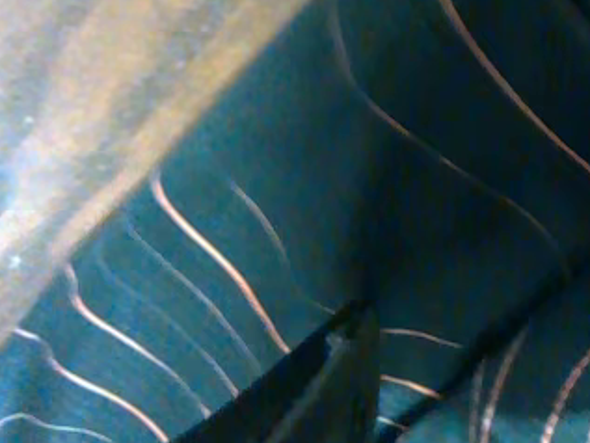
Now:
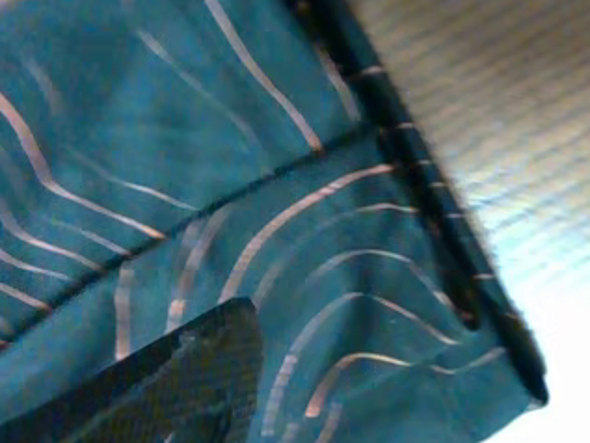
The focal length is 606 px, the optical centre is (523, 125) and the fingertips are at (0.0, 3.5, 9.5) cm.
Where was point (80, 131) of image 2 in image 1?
[312, 268]
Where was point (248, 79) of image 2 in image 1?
[528, 133]
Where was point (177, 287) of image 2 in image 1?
out of view
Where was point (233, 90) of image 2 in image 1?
[506, 157]
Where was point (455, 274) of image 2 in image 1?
out of view
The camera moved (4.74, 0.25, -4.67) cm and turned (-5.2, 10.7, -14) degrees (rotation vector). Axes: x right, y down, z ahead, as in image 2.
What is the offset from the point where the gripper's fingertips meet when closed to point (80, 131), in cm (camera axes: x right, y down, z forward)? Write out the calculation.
Same point in image 1: (312, 268)
Lens distortion: small
With the camera's turn undone = (312, 268) rotated by (5.2, -10.7, 14) degrees = (155, 148)
Disparity in x = 155 − 80 = 75 px
Pixels from centre = 155 − 523 = -368 px
Depth = (focal length × move right − pixels from centre × move ahead) ÷ disparity = (606 × 4.74 − (-368) × (-4.67)) ÷ 75 = (2872.44 − 1718.56) ÷ 75 = 1153.88 ÷ 75 = 15.4 cm
Right of the camera = (x − centre x) × depth ÷ focal length = (80 − 523) × 15.4 ÷ 606 = -11.3 cm
Down from the camera = (y − centre y) × depth ÷ focal length = (131 − 125) × 15.4 ÷ 606 = 0.2 cm
Offset = (right, down, depth) − fingertips = (-11.3, 0.2, 15.4) − (0.0, 3.5, 9.5) = (-11.3, -3.3, 5.9) cm
Between the fingers? no
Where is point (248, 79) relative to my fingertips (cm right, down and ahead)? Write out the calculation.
Same point in image 1: (528, 133)
Lens distortion: small
With the camera's turn undone = (528, 133) rotated by (5.2, -10.7, 14) degrees = (419, 65)
Disparity in x = 419 − 248 = 171 px
Pixels from centre = 419 − 523 = -104 px
Depth = (focal length × move right − pixels from centre × move ahead) ÷ disparity = (606 × 4.74 − (-104) × (-4.67)) ÷ 171 = (2872.44 − 485.68) ÷ 171 = 2386.76 ÷ 171 = 14.0 cm
Right of the camera = (x − centre x) × depth ÷ focal length = (248 − 523) × 14.0 ÷ 606 = -6.4 cm
Down from the camera = (y − centre y) × depth ÷ focal length = (79 − 125) × 14.0 ÷ 606 = -1.1 cm
Offset = (right, down, depth) − fingertips = (-6.4, -1.1, 14.0) − (0.0, 3.5, 9.5) = (-6.4, -4.6, 4.5) cm
Between the fingers? no
